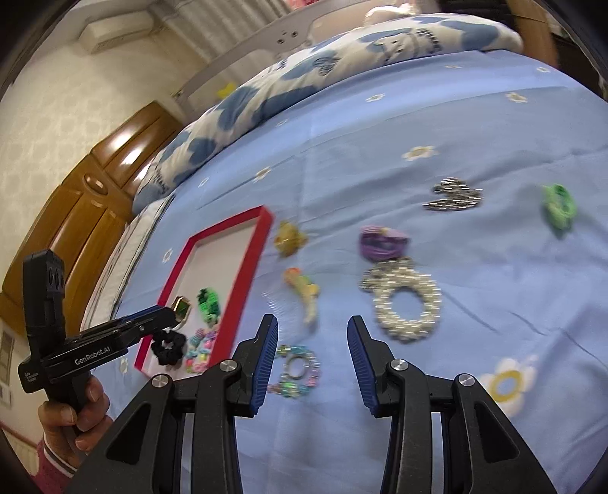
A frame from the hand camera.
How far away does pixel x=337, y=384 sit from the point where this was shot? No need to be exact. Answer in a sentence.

Pixel x=337, y=384 has a depth from the camera of 7 inches.

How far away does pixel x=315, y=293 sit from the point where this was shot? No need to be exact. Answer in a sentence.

Pixel x=315, y=293 has a depth from the camera of 9 inches.

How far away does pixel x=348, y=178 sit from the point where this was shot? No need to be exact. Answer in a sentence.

Pixel x=348, y=178 has a depth from the camera of 13 inches.

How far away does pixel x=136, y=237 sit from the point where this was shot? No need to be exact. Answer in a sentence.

Pixel x=136, y=237 has a depth from the camera of 28 inches.

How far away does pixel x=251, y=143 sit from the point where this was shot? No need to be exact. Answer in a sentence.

Pixel x=251, y=143 has a depth from the camera of 27 inches.

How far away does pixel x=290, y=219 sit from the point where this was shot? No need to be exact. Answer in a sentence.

Pixel x=290, y=219 has a depth from the camera of 13 inches.

